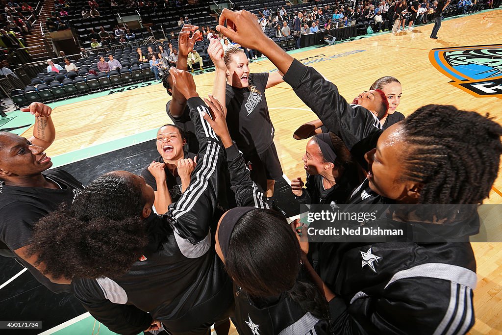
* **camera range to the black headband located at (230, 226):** 78.4 centimetres
